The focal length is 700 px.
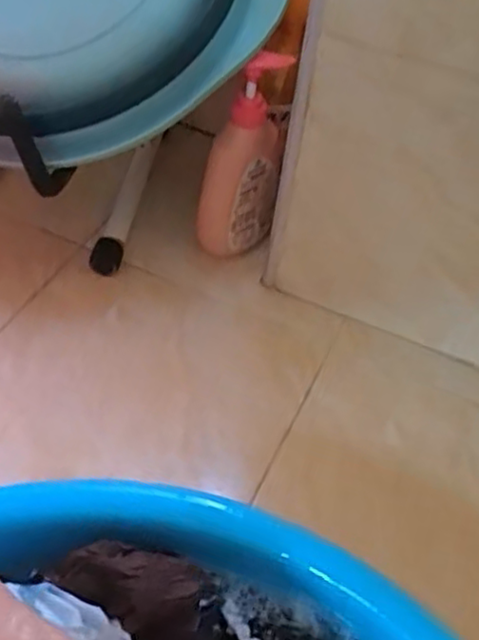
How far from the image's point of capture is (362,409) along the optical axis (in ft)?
2.19

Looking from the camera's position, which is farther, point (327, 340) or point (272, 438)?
point (327, 340)

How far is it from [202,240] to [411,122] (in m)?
0.27

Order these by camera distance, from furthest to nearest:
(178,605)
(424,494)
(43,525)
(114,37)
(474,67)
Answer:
(114,37), (424,494), (474,67), (43,525), (178,605)

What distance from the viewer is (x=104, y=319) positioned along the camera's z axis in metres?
0.71

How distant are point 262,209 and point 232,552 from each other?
1.474 feet

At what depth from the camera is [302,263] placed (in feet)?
2.42

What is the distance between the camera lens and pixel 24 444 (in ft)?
1.96

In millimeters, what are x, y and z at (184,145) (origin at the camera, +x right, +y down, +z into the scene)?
(-75, -239, 960)

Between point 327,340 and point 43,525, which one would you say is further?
point 327,340

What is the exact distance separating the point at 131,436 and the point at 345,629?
29.9 centimetres

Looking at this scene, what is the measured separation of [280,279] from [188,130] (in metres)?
0.30

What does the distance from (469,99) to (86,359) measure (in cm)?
40.8

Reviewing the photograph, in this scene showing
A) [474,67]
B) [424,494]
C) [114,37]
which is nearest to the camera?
[474,67]

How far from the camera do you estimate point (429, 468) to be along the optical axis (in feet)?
2.04

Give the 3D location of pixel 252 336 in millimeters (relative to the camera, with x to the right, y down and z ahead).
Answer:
(13, 17, 724)

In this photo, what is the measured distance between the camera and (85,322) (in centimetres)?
69.9

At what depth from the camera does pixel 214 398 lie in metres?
0.66

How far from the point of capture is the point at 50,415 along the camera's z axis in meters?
0.62

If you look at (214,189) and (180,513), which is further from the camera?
(214,189)

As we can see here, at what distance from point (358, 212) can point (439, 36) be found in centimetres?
18.3

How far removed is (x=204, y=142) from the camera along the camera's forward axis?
0.94 meters

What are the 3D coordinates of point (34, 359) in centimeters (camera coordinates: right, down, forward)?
(-19.5, 3.8, 66.2)
